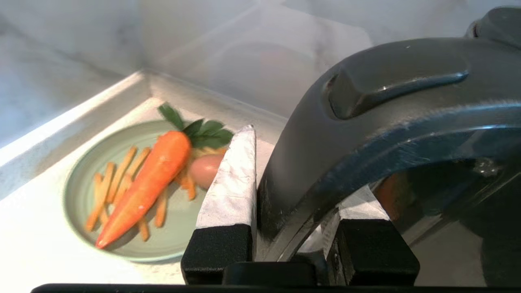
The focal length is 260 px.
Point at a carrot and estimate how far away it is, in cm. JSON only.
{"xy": [165, 162], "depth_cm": 30.3}
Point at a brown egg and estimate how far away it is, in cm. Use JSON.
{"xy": [205, 165], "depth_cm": 31.4}
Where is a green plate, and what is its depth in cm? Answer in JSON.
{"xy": [163, 247], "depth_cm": 27.4}
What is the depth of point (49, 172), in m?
0.327
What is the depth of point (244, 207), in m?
0.089
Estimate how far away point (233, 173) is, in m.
0.103
